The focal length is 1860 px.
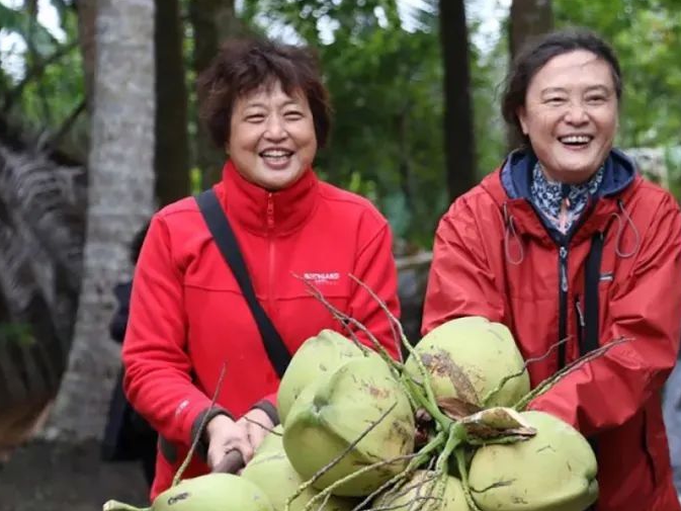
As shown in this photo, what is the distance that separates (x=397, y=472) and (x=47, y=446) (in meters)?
8.63

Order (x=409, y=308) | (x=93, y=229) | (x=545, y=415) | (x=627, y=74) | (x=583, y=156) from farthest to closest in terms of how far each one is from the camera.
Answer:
(x=627, y=74)
(x=409, y=308)
(x=93, y=229)
(x=583, y=156)
(x=545, y=415)

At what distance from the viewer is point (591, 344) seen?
4028 millimetres

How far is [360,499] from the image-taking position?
3.25m

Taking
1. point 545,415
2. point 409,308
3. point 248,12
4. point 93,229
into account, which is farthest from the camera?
point 248,12

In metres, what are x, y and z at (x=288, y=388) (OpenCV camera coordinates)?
(-0.10, 0.25, 3.51)

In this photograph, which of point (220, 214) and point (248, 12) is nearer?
point (220, 214)

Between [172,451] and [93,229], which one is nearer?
[172,451]

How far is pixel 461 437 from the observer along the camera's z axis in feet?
10.6

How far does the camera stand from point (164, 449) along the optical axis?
4573mm

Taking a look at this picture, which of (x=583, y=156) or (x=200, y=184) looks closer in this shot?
(x=583, y=156)

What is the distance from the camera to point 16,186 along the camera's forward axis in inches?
574

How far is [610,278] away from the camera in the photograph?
4.04m

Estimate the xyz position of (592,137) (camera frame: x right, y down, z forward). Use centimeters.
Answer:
(55, -26, 406)

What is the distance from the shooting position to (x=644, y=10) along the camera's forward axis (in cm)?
2325

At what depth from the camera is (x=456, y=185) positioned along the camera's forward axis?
1753cm

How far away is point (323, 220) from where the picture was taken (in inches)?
181

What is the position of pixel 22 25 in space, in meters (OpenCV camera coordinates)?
(-3.02, -2.19, 17.92)

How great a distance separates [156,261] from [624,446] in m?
1.24

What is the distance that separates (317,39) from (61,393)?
357 inches

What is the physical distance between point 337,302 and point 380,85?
16.3 m

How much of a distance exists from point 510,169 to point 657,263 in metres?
0.41

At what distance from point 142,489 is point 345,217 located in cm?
712
